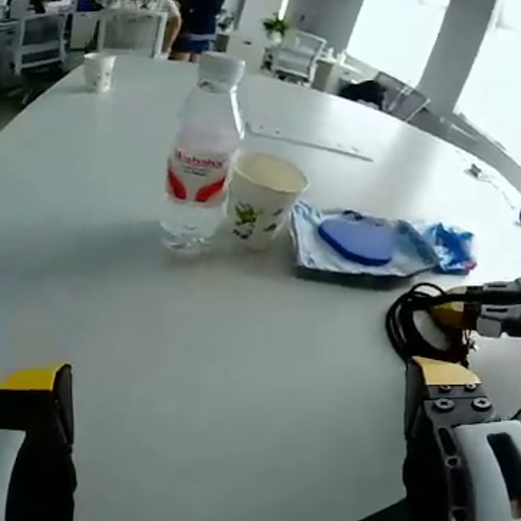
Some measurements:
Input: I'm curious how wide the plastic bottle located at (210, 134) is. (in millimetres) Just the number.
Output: 43
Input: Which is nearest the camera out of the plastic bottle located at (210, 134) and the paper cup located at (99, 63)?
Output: plastic bottle
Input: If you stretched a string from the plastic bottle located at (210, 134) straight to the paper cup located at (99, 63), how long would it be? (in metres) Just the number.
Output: 0.50
